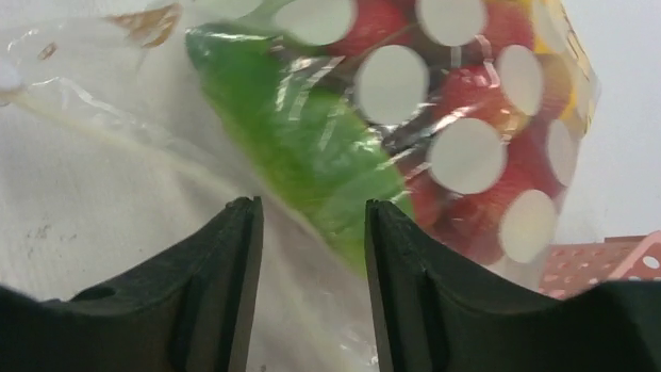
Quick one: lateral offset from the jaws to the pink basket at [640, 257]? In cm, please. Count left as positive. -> -20.0
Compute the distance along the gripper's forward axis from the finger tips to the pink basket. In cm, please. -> 5.0
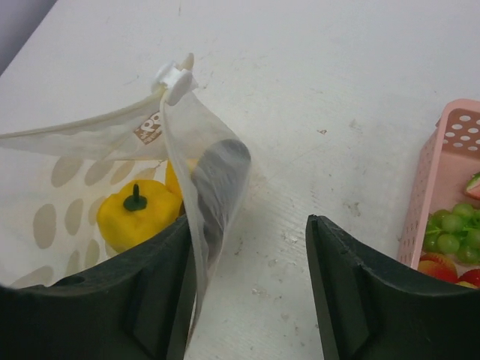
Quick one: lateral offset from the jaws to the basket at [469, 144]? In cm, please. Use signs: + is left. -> -21.8
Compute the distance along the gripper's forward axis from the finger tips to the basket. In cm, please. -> 15.8
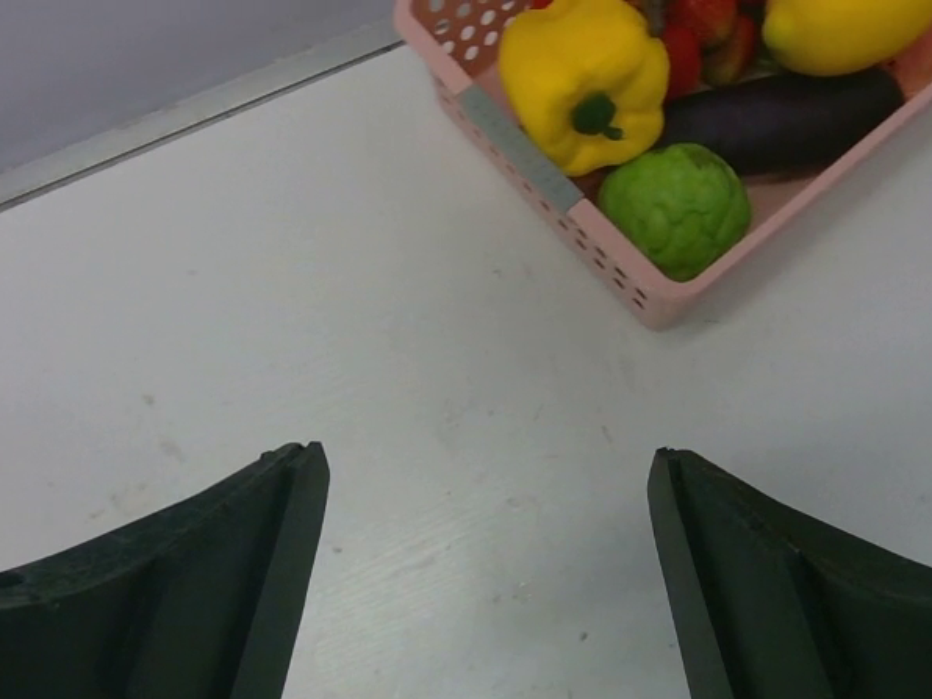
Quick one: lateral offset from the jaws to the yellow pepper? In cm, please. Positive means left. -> -3.9
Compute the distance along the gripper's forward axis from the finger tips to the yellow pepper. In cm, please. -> 19.9
